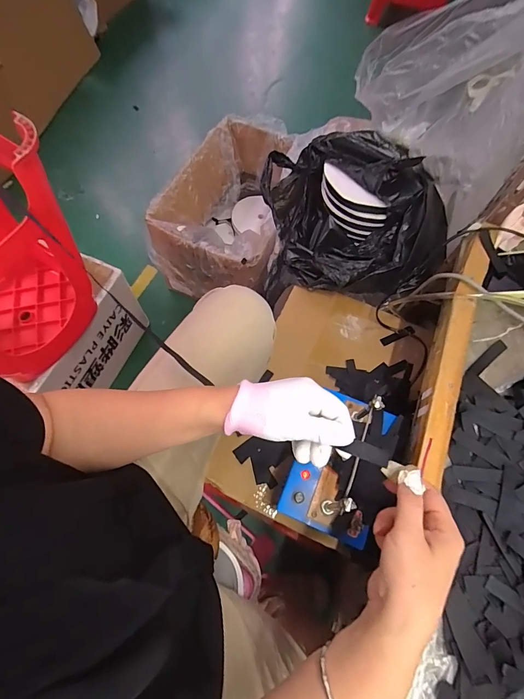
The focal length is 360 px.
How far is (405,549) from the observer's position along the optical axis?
0.273 m

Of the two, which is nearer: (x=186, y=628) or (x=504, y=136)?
(x=186, y=628)

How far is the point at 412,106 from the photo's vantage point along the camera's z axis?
0.548m

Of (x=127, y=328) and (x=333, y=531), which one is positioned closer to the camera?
(x=333, y=531)

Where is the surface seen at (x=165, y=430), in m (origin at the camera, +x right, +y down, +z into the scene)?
(-0.096, 0.080, 0.359)

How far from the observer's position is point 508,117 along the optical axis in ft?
1.699

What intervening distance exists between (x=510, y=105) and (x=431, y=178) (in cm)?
17.9

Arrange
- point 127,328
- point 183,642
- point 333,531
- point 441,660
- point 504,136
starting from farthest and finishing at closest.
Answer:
1. point 127,328
2. point 504,136
3. point 333,531
4. point 441,660
5. point 183,642

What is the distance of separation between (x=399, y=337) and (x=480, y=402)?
0.861ft

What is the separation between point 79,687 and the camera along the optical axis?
0.184 m

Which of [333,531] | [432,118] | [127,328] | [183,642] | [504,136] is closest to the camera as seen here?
[183,642]

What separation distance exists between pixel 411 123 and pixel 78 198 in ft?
4.136

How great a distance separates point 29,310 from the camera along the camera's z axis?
33.51 inches

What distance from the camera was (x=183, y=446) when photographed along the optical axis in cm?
49.1

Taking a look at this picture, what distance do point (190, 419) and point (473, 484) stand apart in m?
0.320

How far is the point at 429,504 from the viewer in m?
0.311

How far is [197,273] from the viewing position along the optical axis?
1.033 meters

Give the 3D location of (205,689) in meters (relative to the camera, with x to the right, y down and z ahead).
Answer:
(-0.052, 0.314, 0.332)

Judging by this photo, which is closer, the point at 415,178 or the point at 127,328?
the point at 415,178

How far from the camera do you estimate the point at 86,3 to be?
162.0 centimetres

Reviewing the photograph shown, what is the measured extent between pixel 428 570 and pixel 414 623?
0.118 ft

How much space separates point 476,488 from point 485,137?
0.518m

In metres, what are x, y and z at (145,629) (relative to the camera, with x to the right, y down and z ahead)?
(-0.079, 0.189, 0.243)
